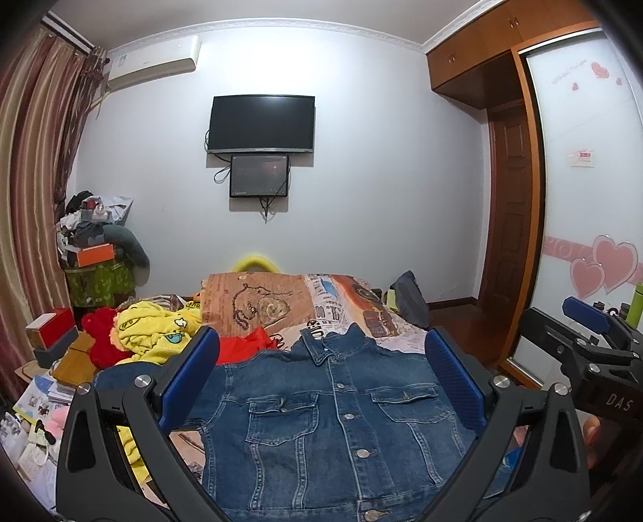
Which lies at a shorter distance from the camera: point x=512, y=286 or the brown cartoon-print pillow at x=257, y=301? Going with the brown cartoon-print pillow at x=257, y=301.
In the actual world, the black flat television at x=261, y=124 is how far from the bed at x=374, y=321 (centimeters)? roughly 137.4 cm
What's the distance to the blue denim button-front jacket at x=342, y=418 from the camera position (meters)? Roughly 0.322 m.
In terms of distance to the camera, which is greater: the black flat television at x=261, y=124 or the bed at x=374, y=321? The black flat television.
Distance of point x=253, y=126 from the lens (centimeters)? Roughly 140.6 cm from the viewpoint.
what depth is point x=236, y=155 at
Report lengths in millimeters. Close to 1435 mm.
